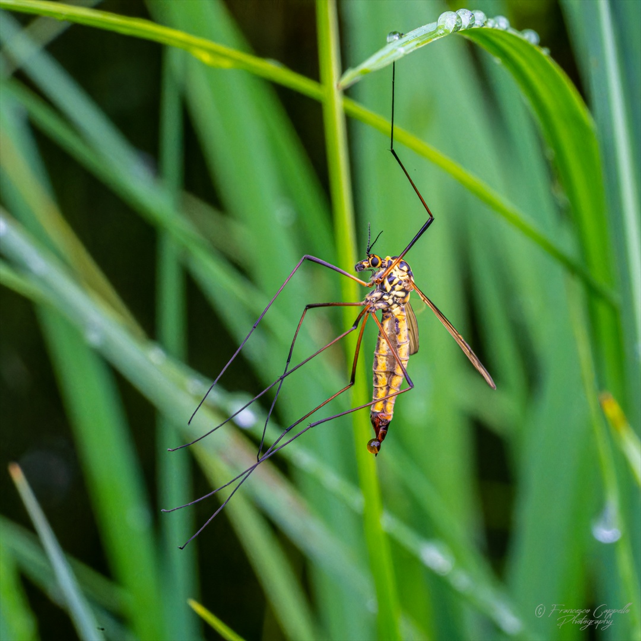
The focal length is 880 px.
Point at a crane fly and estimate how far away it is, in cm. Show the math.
Position in the image: (385, 352)
Opposite edges: (181, 548), (431, 213)
Apparent span = √((431 − 181)² + (548 − 213)²) = 418 px
True span ≈ 4.0 cm
Depth = focal length × true span ÷ apparent span = 880 × 4.0 ÷ 418 = 8.4 cm
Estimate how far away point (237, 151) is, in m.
0.106
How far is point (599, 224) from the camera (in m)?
0.078
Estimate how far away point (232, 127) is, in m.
0.106
